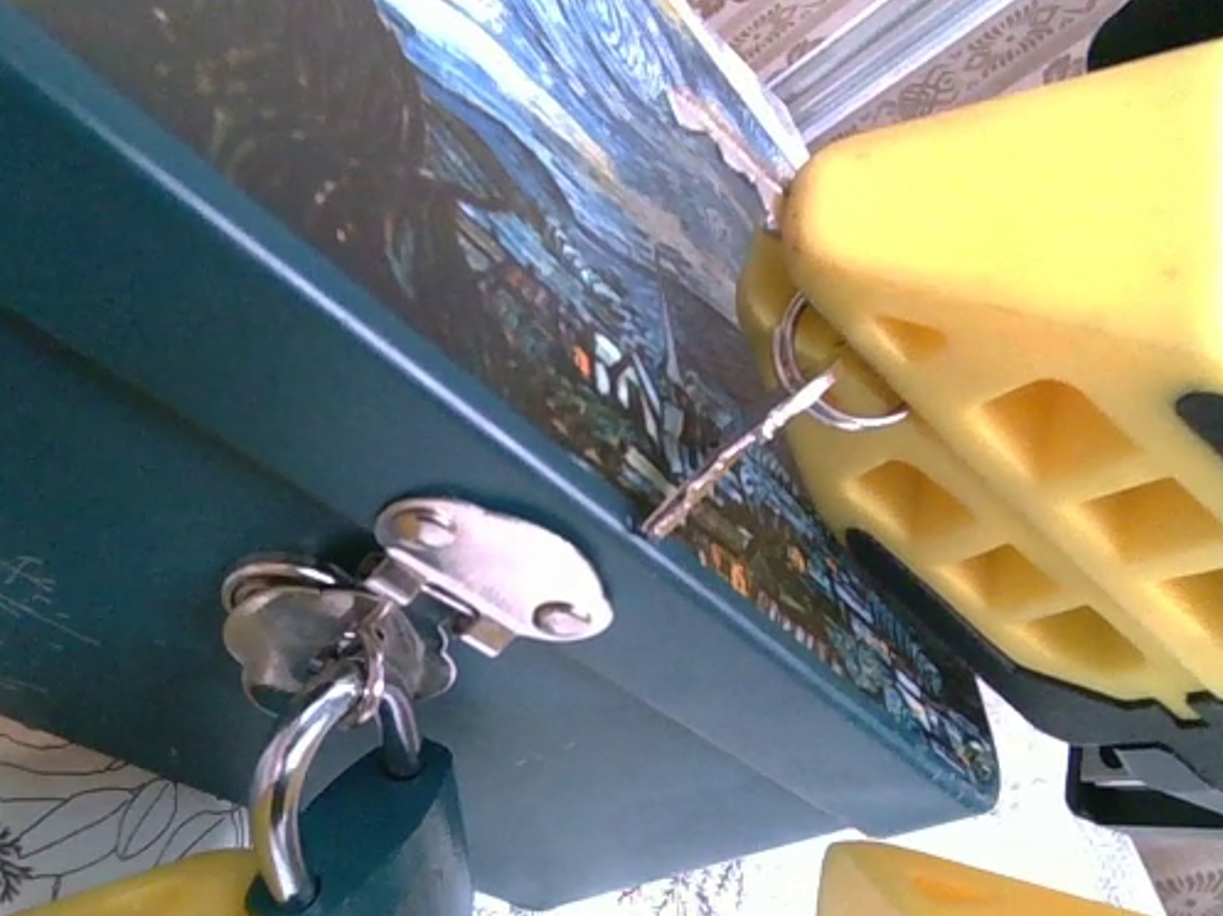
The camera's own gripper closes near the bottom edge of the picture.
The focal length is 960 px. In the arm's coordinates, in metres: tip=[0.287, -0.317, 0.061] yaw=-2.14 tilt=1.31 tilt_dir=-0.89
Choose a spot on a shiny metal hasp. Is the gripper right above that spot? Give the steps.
Shiny metal hasp: at (486, 572)
Going straight down, the gripper lands at: (468, 913)
Gap right in the picture ~ -0.028 m
Gap up in the picture ~ 0.013 m
Picture right, in the arm's axes = (cos(yaw), sin(yaw)) = (cos(-2.14), sin(-2.14)) = (-0.539, -0.842)
Picture up, in the arm's axes = (-sin(yaw), cos(yaw)) = (0.842, -0.539)
Move = gap right * picture right + gap up * picture up = -0.028 * (-0.539, -0.842) + 0.013 * (0.842, -0.539) = (0.026, 0.017) m
New position = tip + move = (0.287, -0.317) + (0.026, 0.017) = (0.313, -0.300) m
Distance to move = sqrt(0.026**2 + 0.017**2) = 0.031 m
Lined up (within 0.02 m)? 0.031 >= 0.02, so no
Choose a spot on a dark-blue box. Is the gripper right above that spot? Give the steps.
Dark-blue box: at (30, 363)
Going straight down, the gripper lands at: (468, 913)
Gap right in the picture ~ -0.062 m
Gap up in the picture ~ 0.019 m
Picture right, in the arm's axes = (cos(yaw), sin(yaw)) = (cos(-2.14), sin(-2.14)) = (-0.539, -0.842)
Picture up, in the arm's axes = (-sin(yaw), cos(yaw)) = (0.842, -0.539)
Move = gap right * picture right + gap up * picture up = -0.062 * (-0.539, -0.842) + 0.019 * (0.842, -0.539) = (0.049, 0.042) m
New position = tip + move = (0.287, -0.317) + (0.049, 0.042) = (0.336, -0.275) m
Distance to move = sqrt(0.049**2 + 0.042**2) = 0.065 m
Lined up (within 0.02 m)? 0.065 >= 0.02, so no
